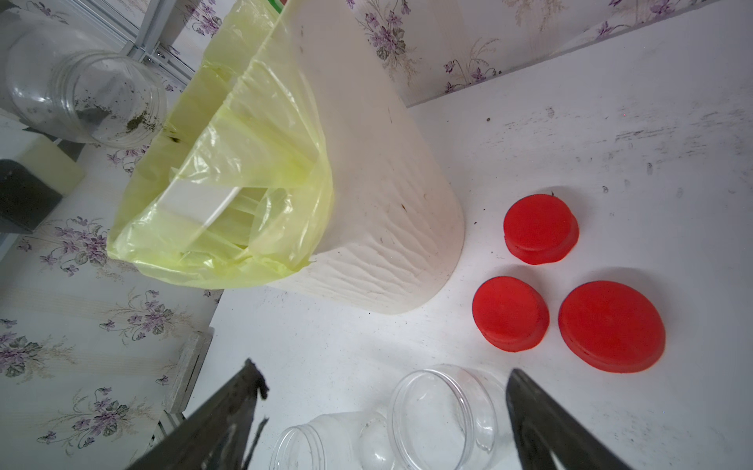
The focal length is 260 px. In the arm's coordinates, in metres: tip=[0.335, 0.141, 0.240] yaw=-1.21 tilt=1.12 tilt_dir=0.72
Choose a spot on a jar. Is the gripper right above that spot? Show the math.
Jar: pixel (448, 423)
Spot straight below the gripper: (519, 396)
Offset right in the picture ≈ -0.024 m
Offset up in the picture ≈ -0.016 m
Picture right, in the arm's axes = (cos(yaw), sin(yaw)) = (cos(-1.21), sin(-1.21)) = (0.353, -0.936)
Picture up, in the arm's axes = (-sin(yaw), cos(yaw)) = (0.936, 0.353)
Move = offset right × picture right + offset up × picture up = -0.024 × (0.353, -0.936) + (-0.016) × (0.936, 0.353) = (-0.023, 0.017) m
New position = tip + move = (0.335, 0.141) + (-0.023, 0.017) = (0.312, 0.158) m
Length of the move = √((-0.023)² + 0.017²) = 0.029 m
Lined up (within 0.02 m)? 0.029 ≥ 0.02, so no
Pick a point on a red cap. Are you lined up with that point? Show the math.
Red cap: pixel (610, 320)
Spot straight below the gripper: (519, 396)
Offset right in the picture ≈ 0.088 m
Offset up in the picture ≈ 0.050 m
Picture right, in the arm's axes = (cos(yaw), sin(yaw)) = (cos(-1.21), sin(-1.21)) = (0.353, -0.936)
Picture up, in the arm's axes = (-sin(yaw), cos(yaw)) = (0.936, 0.353)
Move = offset right × picture right + offset up × picture up = 0.088 × (0.353, -0.936) + 0.050 × (0.936, 0.353) = (0.078, -0.065) m
New position = tip + move = (0.335, 0.141) + (0.078, -0.065) = (0.413, 0.076) m
Length of the move = √(0.078² + (-0.065)²) = 0.102 m
Lined up (within 0.02 m)? 0.102 ≥ 0.02, so no
